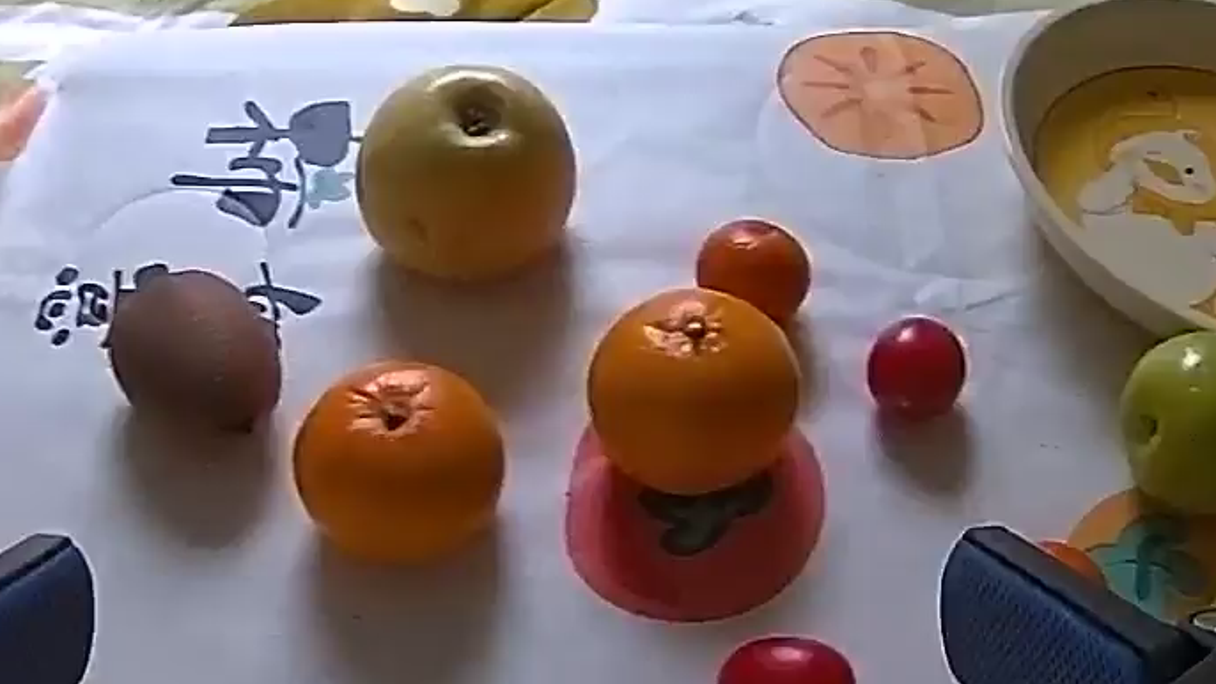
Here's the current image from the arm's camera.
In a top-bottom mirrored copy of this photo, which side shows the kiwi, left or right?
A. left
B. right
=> A
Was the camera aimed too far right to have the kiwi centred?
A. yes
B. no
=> A
